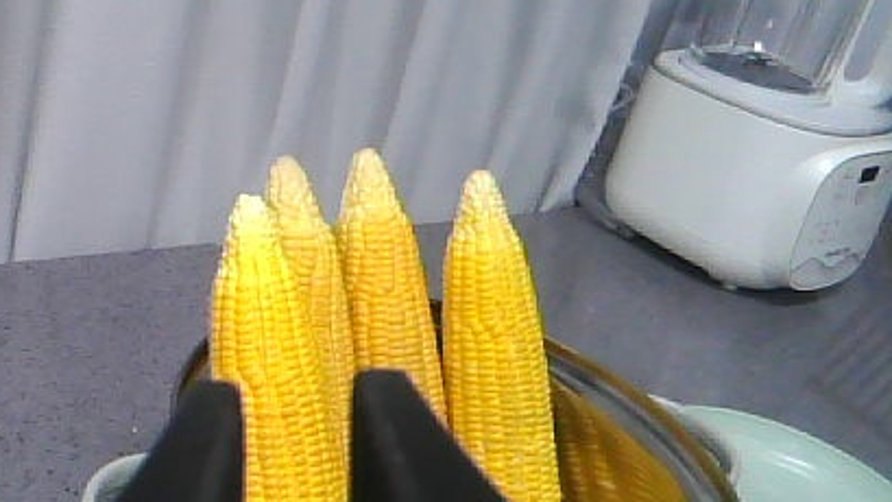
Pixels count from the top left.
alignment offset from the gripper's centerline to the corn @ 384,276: Right: 1.9 inches, then down: 6.0 inches.
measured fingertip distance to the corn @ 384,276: 14.9 inches.
